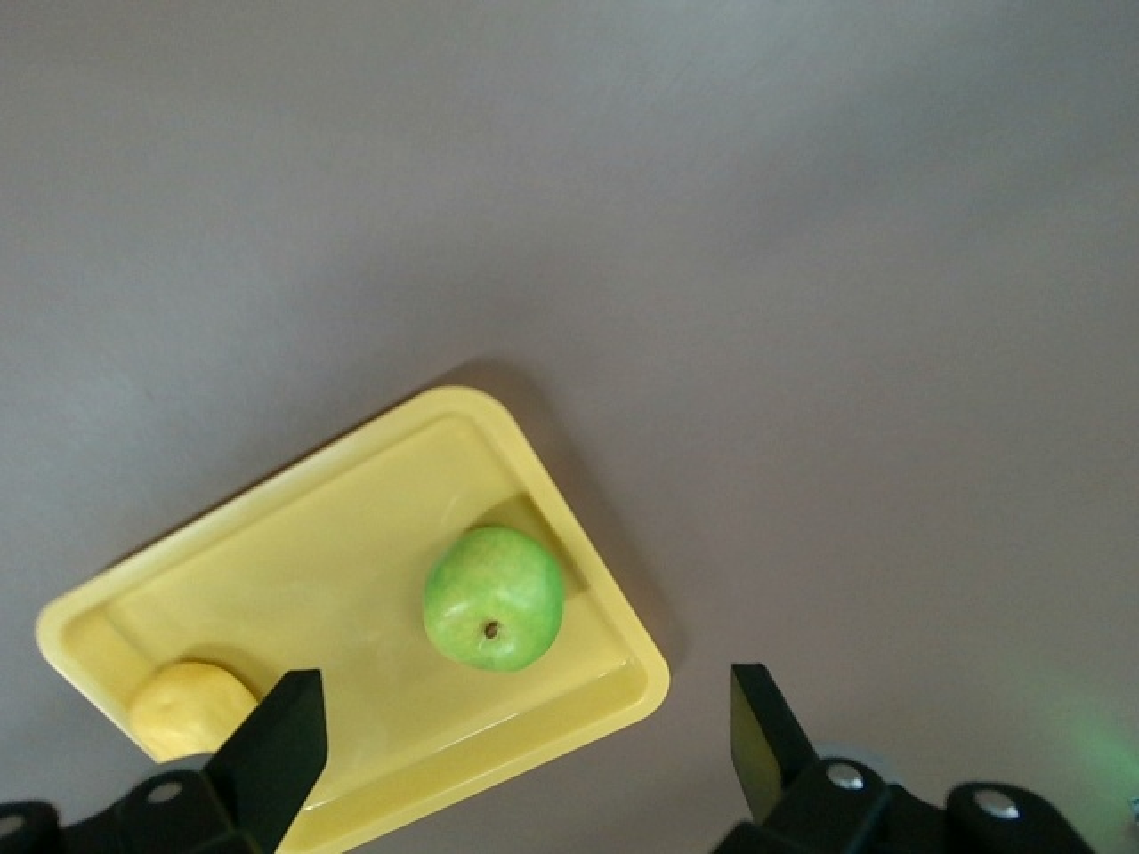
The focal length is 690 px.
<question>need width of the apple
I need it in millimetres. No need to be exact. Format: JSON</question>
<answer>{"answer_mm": 78}</answer>
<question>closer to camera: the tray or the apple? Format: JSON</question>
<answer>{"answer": "apple"}</answer>
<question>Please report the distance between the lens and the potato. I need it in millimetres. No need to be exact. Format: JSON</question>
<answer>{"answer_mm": 422}</answer>
